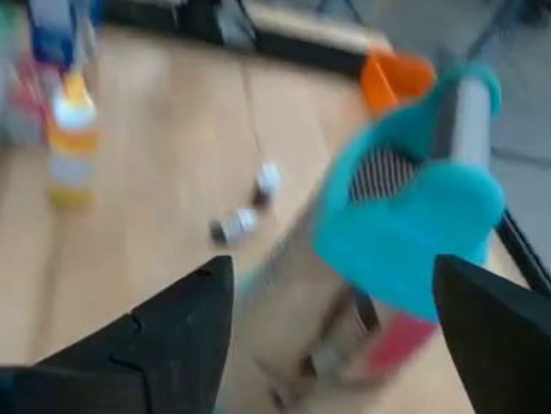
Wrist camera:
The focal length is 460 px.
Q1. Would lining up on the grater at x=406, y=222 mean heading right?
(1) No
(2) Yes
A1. (2) Yes

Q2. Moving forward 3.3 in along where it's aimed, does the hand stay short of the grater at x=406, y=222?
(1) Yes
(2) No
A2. (2) No

